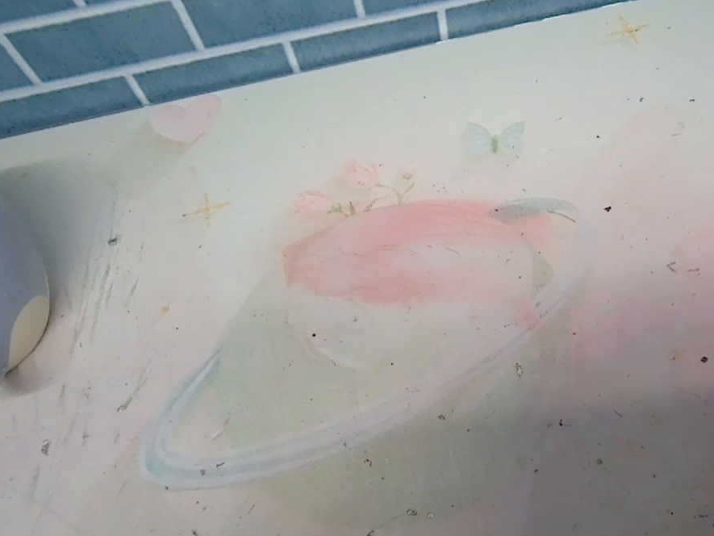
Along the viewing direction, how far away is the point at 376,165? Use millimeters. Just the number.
401
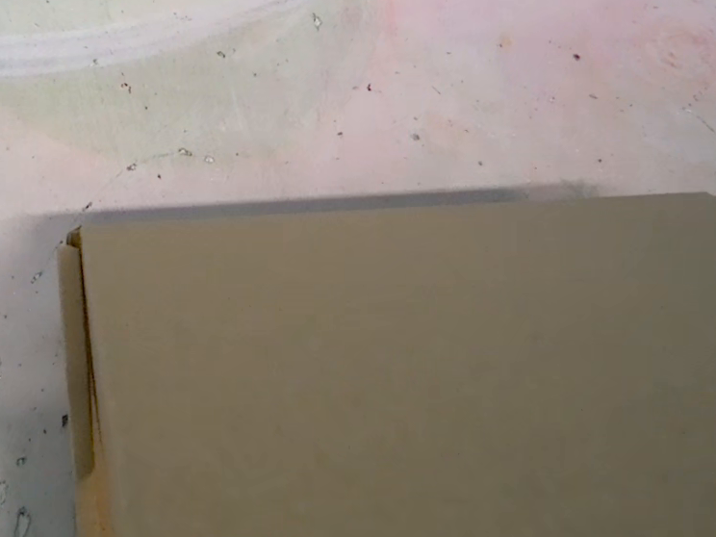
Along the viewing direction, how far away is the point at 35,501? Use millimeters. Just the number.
166
